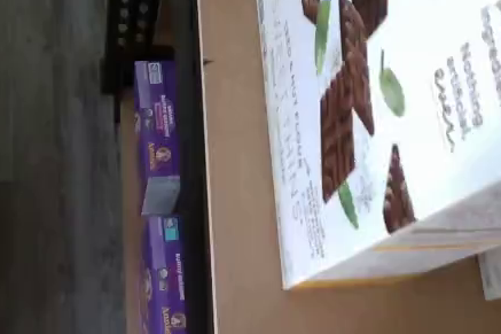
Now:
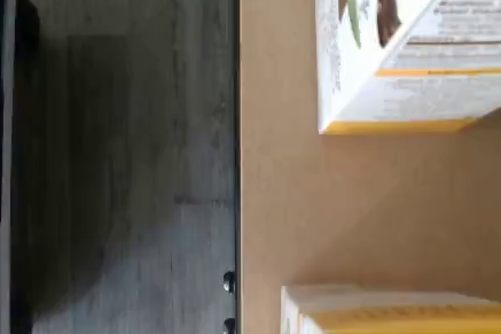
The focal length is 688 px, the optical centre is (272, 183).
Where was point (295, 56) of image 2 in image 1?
[259, 222]
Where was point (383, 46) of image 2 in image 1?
[390, 232]
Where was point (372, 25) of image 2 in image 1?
[376, 215]
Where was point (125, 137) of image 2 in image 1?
[7, 285]
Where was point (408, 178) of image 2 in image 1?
[361, 325]
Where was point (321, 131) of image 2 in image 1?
[287, 287]
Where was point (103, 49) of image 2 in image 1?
out of view
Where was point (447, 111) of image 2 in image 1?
[402, 270]
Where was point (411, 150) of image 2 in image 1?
[361, 301]
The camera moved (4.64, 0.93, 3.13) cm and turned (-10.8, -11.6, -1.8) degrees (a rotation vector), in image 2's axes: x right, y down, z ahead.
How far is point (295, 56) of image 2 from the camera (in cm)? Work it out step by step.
In image 1: (259, 222)
Lens distortion: small
Without the rotation = (259, 222) rotated by (10.8, 11.6, 1.8) degrees = (401, 93)
Parallax in x = 401 - 295 = 106 px
Pixels from centre = 401 - 272 = 129 px
Depth = (focal length · move right - pixels from centre · move ahead) / parallax = (688 · 4.64 - 129 · 3.13) / 106 = (3192.32 - 403.77) / 106 = 2788.55 / 106 = 26.3 cm
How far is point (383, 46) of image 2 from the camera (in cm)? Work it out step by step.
In image 1: (390, 232)
Lens distortion: small
Without the rotation = (390, 232) rotated by (10.8, 11.6, 1.8) degrees = (542, 107)
Parallax in x = 542 - 383 = 159 px
Pixels from centre = 542 - 272 = 270 px
Depth = (focal length · move right - pixels from centre · move ahead) / parallax = (688 · 4.64 - 270 · 3.13) / 159 = (3192.32 - 845.1) / 159 = 2347.22 / 159 = 14.8 cm
